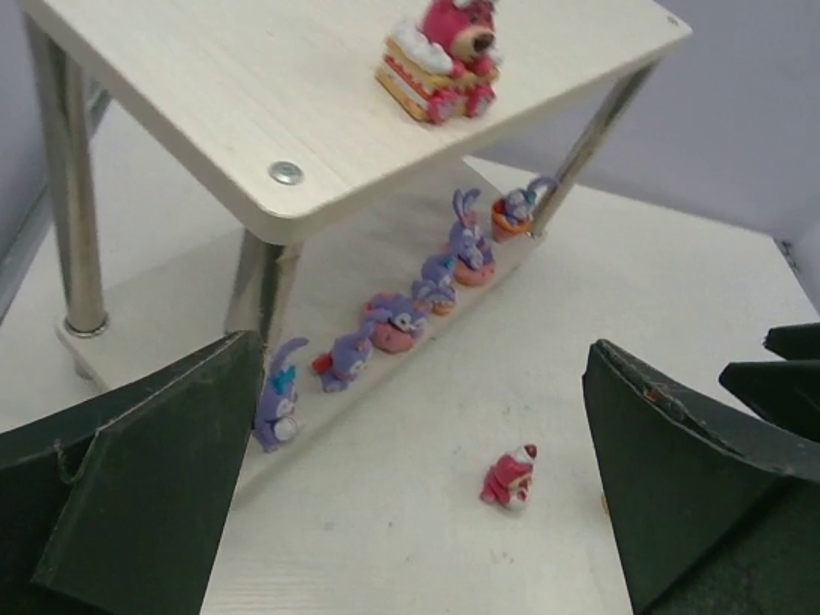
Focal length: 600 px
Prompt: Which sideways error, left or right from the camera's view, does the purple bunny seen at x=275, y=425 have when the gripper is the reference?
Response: left

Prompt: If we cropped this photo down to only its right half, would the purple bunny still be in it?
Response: no

